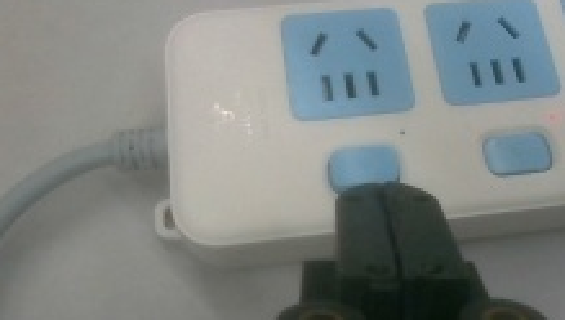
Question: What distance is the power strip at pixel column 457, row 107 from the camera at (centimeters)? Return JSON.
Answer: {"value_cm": 15.1}

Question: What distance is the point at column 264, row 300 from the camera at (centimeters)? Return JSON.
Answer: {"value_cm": 16.3}

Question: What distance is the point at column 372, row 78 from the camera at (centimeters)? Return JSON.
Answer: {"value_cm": 15.5}

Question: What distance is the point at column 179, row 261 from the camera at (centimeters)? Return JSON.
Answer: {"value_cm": 16.8}

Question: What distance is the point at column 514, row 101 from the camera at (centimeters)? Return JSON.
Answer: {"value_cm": 15.1}

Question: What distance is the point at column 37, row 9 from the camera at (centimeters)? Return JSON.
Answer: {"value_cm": 20.3}

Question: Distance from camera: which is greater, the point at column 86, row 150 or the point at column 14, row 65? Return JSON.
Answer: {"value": "point at column 14, row 65"}

